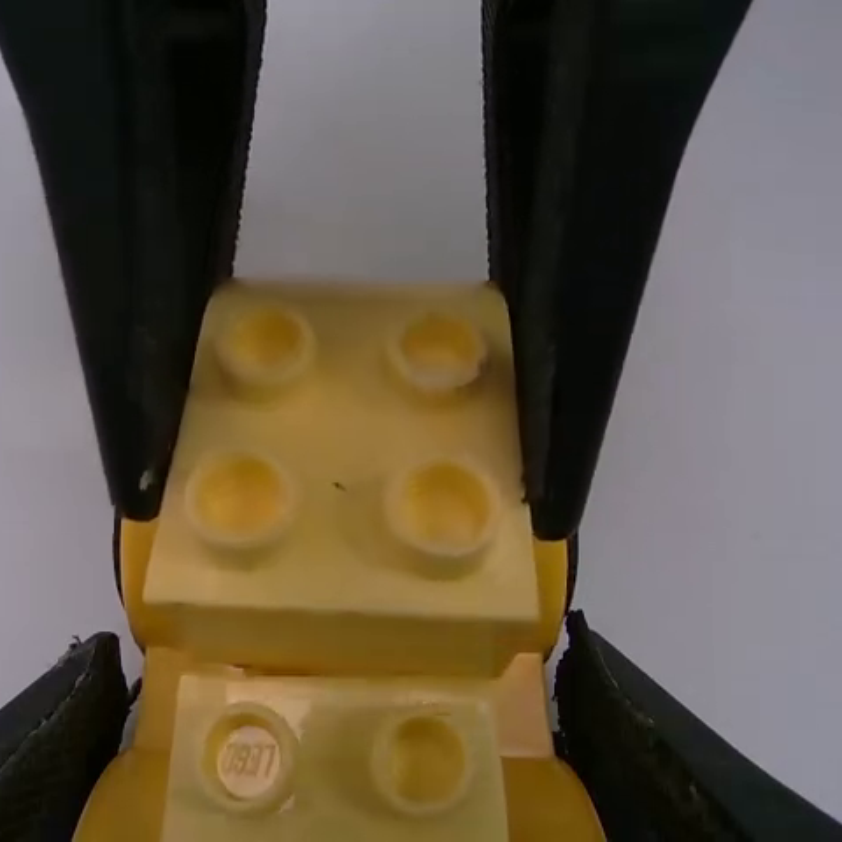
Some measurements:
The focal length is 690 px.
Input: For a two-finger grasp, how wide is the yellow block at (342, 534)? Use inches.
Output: 1.3 inches.
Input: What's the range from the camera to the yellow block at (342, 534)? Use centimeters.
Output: 6.3 centimeters.
